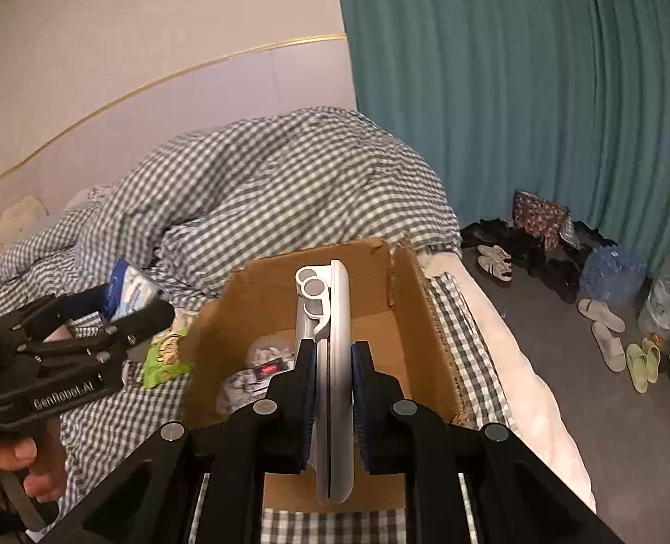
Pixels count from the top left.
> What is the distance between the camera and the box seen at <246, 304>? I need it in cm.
43.9 cm
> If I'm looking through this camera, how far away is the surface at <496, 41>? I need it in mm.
1031 mm
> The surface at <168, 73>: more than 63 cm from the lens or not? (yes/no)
Yes
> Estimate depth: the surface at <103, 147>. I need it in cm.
113.3 cm
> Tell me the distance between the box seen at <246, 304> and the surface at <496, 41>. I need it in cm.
165.1 cm
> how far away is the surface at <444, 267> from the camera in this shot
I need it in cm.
56.1 cm
